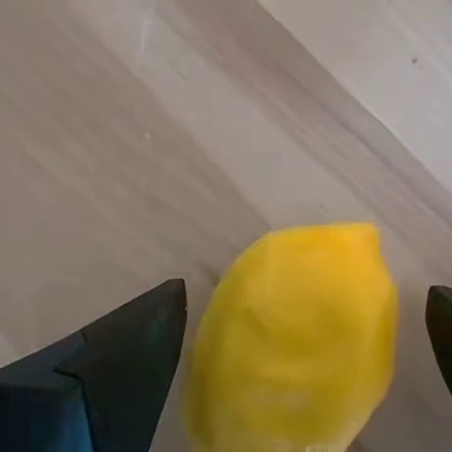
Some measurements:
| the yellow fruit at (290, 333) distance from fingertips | 2.8cm |
